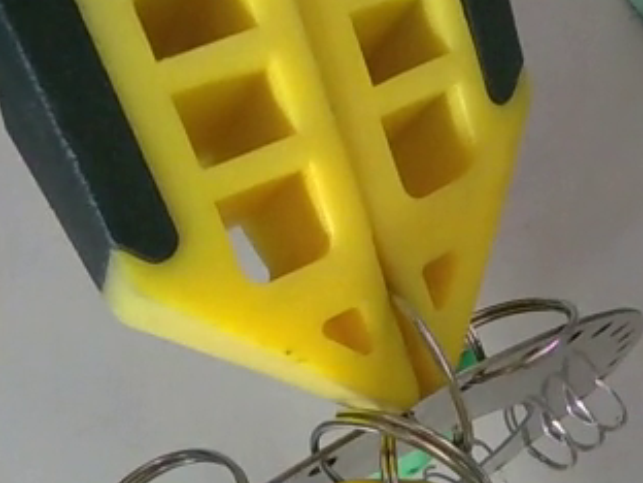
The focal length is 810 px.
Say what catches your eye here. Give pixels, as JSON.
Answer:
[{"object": "silvery perforated disc", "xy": [582, 351]}]

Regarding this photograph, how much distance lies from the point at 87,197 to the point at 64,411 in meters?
0.250

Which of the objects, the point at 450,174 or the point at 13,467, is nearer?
the point at 450,174

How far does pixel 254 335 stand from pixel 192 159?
18 mm

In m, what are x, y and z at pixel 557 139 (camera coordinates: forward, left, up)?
(0.381, -0.113, 0.049)

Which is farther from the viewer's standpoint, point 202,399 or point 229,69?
point 202,399

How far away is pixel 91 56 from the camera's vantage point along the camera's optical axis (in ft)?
0.236

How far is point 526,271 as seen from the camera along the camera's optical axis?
0.341m

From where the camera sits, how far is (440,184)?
0.093m

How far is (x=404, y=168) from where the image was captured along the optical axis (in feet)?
0.316

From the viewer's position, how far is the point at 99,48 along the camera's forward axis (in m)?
0.072

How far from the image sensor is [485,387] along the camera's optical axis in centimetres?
11.1

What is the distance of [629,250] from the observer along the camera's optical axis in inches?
13.74

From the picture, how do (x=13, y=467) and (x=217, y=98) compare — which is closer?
(x=217, y=98)

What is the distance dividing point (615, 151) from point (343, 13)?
0.327m

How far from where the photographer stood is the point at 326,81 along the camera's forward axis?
0.082 m

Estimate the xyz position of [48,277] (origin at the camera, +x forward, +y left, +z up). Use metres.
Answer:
(0.332, 0.109, -0.014)

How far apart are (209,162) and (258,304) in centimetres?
1.8
